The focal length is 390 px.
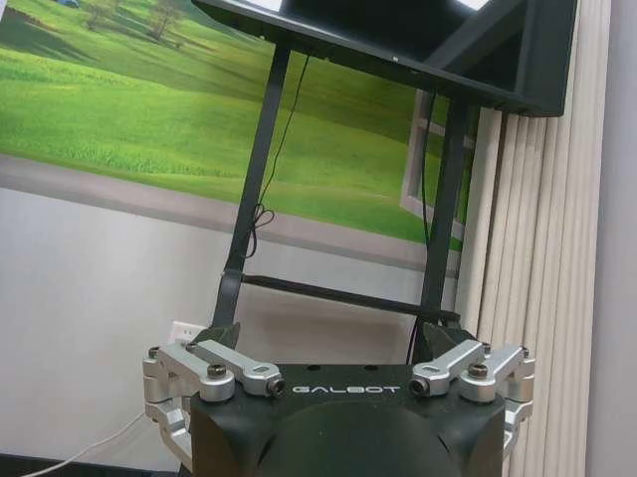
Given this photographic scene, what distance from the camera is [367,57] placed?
3.047 ft

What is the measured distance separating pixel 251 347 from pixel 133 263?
0.380 meters

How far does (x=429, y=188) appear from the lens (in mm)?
1171

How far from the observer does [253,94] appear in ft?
3.670

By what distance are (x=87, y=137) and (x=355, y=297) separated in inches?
32.52

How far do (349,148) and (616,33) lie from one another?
2.991 feet

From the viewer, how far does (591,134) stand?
112.4 centimetres

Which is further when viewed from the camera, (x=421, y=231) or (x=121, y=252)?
(x=421, y=231)

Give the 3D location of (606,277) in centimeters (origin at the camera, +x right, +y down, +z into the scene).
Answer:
(81.6, 10.1, 107.7)

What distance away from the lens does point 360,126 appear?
45.76 inches

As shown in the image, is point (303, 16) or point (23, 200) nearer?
point (303, 16)

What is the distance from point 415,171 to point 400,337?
495 mm

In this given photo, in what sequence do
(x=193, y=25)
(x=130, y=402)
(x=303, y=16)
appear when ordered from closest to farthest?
(x=303, y=16) < (x=130, y=402) < (x=193, y=25)

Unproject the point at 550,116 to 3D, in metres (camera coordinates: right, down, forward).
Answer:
(0.633, -0.334, 1.031)

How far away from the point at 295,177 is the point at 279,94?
231 millimetres

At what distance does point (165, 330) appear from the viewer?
3.340 feet

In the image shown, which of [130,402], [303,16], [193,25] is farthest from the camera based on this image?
[193,25]

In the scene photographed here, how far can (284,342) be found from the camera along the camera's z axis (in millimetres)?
1064

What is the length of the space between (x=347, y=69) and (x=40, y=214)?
0.939 metres

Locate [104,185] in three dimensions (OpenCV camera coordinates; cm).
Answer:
(-55.4, -14.9, 102.7)

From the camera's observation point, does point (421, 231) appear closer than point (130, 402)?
No

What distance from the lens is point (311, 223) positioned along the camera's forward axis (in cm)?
110.8

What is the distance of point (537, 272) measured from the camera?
3.450 ft
